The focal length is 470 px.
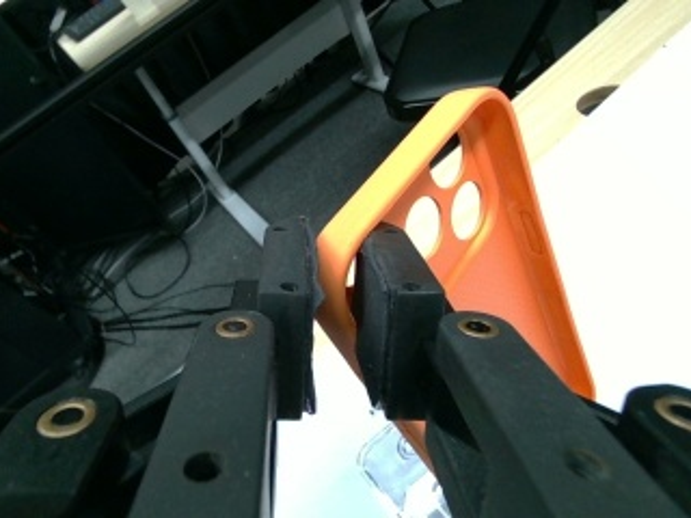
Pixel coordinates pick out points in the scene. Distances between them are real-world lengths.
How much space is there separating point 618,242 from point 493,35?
76.0 cm

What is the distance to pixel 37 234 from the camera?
1536 mm

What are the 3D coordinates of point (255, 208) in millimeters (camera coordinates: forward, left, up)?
(1610, 314, 177)

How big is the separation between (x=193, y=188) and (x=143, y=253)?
1.083 ft

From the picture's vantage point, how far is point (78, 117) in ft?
4.22

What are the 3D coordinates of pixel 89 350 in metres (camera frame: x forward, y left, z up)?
(1.414, 0.813, -0.292)

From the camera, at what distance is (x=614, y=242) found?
35.0 cm

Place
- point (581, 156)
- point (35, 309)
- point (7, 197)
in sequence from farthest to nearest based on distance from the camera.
point (7, 197) → point (35, 309) → point (581, 156)

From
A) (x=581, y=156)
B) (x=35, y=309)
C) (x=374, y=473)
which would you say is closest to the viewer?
(x=374, y=473)

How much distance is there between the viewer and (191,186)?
1848mm

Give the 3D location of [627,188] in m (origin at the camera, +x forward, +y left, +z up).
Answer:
(0.375, -0.213, 0.053)

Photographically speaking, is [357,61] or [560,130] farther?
[357,61]

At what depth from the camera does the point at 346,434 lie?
32.2 cm

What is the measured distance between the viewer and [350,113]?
1.79 metres

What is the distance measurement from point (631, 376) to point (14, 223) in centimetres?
177.6

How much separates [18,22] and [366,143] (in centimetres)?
106.8

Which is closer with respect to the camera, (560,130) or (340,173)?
(560,130)

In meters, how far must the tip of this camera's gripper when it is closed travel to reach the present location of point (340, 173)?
1.49

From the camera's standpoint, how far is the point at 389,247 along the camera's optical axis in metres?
0.10

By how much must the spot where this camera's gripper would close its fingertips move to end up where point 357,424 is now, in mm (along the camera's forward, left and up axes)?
(213, -8, -112)

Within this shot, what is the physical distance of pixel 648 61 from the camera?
45.3 centimetres

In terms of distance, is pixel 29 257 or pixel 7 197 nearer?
pixel 7 197

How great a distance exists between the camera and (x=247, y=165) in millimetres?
1813

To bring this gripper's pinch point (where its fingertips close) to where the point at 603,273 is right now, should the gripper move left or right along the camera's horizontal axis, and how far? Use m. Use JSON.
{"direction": "right", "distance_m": 0.177}

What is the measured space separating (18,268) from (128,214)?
424 mm

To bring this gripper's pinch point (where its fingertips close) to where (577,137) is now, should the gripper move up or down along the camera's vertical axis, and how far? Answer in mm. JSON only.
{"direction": "up", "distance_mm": 108}

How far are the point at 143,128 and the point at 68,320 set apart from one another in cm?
71.1
